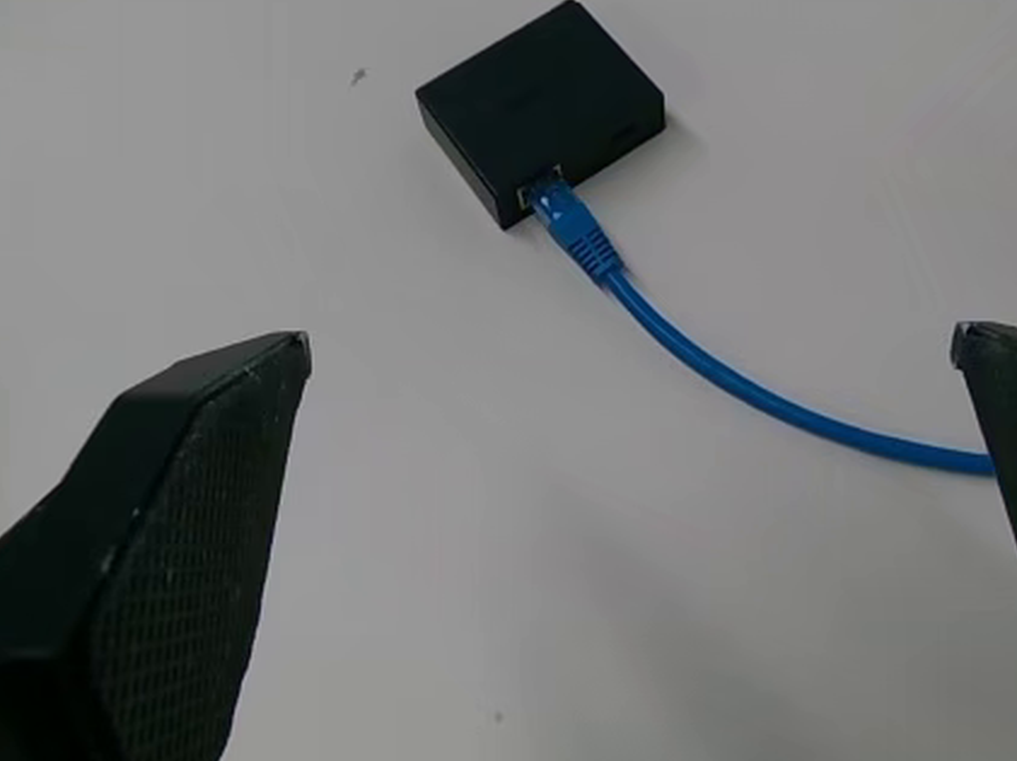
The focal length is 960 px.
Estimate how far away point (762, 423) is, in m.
0.222
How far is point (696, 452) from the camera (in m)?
0.220
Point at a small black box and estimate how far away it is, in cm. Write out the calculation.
Position in the image: (554, 97)
Edges: (455, 163), (627, 55)
Size in the image = sqrt((627 - 455)**2 + (163 - 55)**2) = 203 px
True size ~ 5.4 cm
Distance from the camera = focal length * true size / size in the image = 960 * 5.4 / 203 = 25.5 cm
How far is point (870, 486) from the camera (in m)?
0.210
